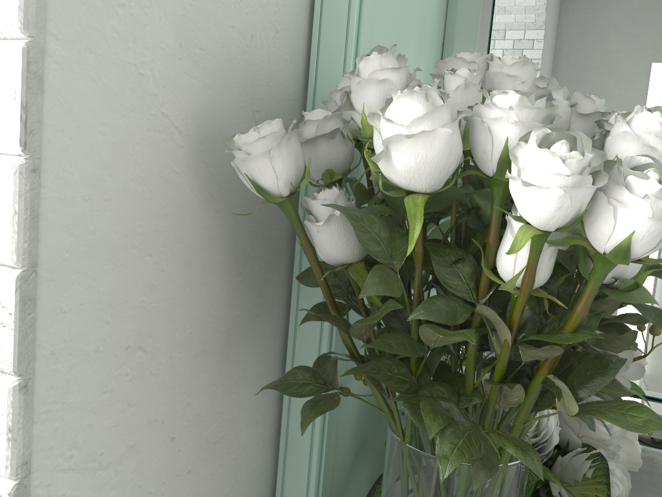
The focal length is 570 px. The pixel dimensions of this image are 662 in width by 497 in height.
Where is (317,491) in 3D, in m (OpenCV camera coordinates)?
(-0.02, 0.32, 0.69)

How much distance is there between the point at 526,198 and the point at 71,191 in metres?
0.28

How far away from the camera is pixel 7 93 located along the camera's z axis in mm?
331

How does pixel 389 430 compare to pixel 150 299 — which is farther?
pixel 389 430

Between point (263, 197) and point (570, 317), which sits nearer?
point (570, 317)

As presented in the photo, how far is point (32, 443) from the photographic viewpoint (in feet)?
1.19

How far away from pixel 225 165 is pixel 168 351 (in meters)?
0.17

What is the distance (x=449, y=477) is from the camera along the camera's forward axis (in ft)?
1.55

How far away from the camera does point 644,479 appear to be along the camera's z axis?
0.92m

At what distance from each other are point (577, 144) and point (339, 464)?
0.57 meters

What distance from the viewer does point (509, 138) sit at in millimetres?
367

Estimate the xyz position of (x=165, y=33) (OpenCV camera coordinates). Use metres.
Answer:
(-0.12, -0.14, 0.43)

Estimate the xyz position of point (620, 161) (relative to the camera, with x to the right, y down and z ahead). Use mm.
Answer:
(167, -36, 330)

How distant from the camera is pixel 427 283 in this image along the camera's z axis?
64 cm

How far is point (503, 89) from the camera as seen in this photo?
46 centimetres

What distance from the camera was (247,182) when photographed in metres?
0.43

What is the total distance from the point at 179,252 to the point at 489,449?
29cm

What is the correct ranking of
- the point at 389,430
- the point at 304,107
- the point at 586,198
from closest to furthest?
1. the point at 586,198
2. the point at 389,430
3. the point at 304,107

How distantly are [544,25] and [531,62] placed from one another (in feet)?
1.87

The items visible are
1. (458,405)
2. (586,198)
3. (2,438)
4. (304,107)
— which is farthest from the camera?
(304,107)

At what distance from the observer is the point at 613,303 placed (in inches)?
18.3

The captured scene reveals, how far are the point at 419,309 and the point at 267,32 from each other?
1.06 feet
